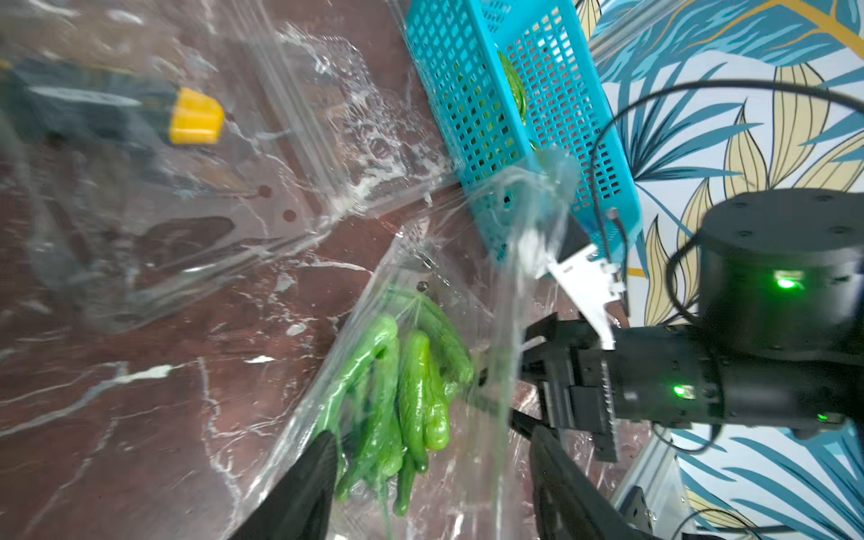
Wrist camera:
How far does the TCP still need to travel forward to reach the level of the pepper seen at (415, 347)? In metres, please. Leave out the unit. 0.114
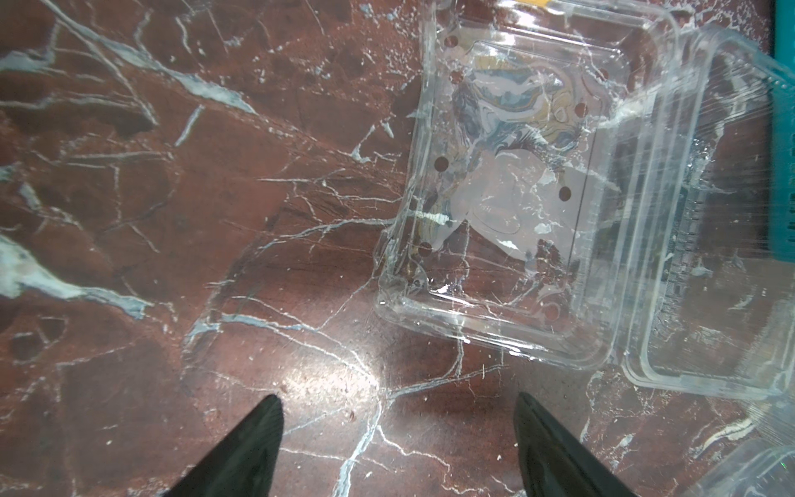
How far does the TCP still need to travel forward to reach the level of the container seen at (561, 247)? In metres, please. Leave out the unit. 0.107
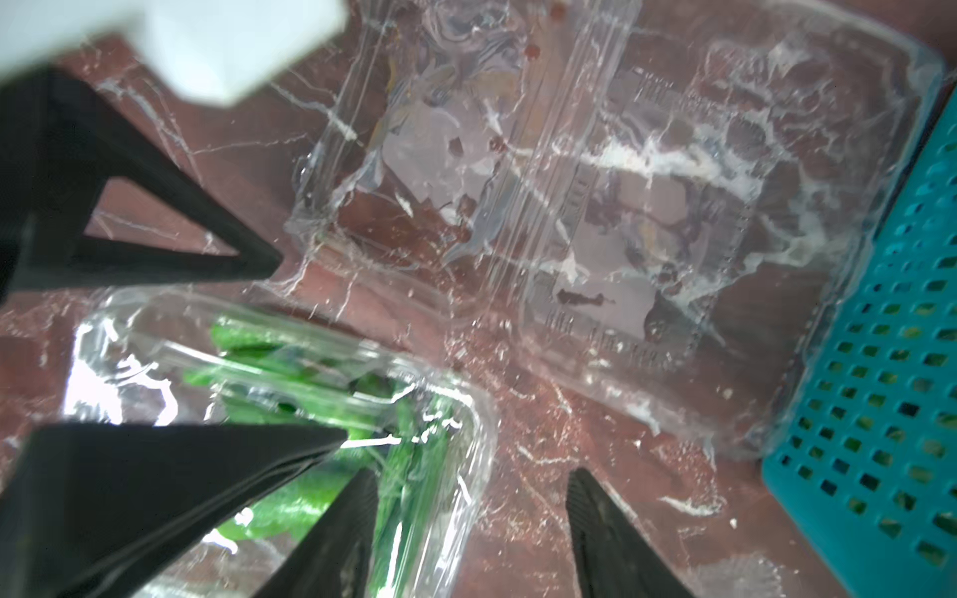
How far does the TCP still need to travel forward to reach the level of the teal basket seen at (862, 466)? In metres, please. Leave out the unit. 0.040
